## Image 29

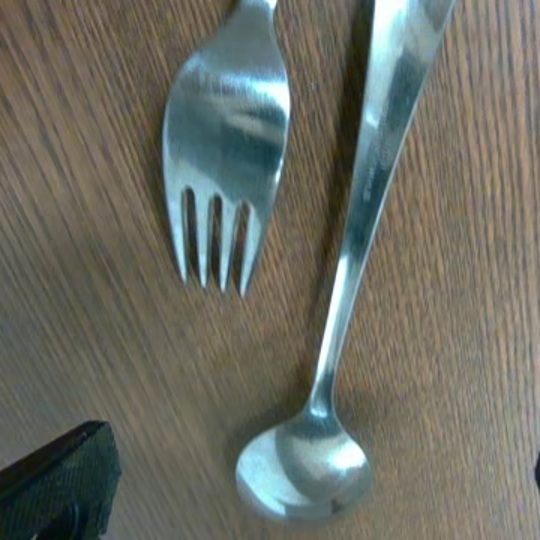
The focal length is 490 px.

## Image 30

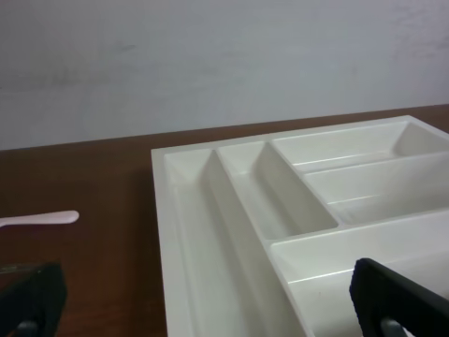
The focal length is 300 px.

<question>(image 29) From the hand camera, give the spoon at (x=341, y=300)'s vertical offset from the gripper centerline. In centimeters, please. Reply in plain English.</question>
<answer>The spoon at (x=341, y=300) is 0.7 cm up.</answer>
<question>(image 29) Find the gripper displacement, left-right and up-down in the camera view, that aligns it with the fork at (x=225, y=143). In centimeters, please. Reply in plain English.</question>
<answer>That's 2.0 cm to the left and 5.2 cm up.</answer>
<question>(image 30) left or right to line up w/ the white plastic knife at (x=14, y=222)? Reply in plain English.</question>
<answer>I'd say left.</answer>
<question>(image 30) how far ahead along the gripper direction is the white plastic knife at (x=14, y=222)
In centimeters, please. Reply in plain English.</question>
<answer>The white plastic knife at (x=14, y=222): 24.7 cm.</answer>
